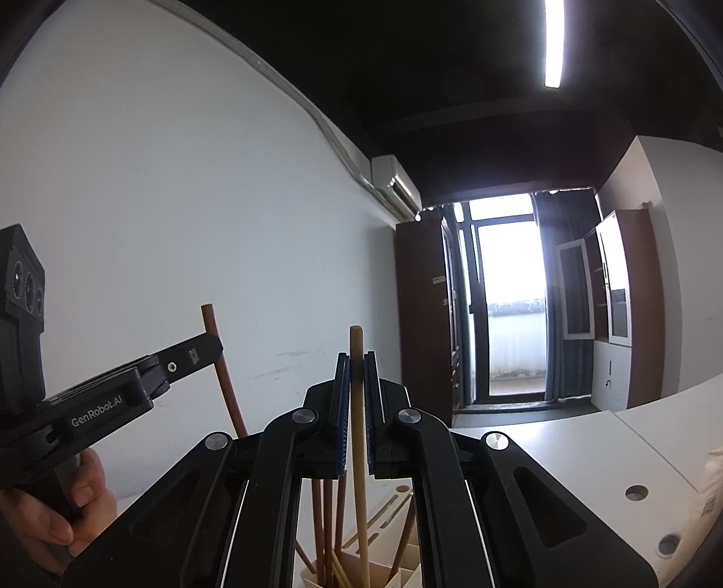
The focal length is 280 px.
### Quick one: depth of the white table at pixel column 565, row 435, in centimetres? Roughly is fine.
53 centimetres

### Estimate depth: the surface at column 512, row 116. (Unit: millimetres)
1744 millimetres

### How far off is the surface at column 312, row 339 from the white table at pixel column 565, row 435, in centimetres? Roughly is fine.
105 centimetres

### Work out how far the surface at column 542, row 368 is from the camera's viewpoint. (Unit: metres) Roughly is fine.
2.57 metres

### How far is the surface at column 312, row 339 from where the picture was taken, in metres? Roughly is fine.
1.21 metres

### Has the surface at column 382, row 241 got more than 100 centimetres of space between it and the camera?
Yes

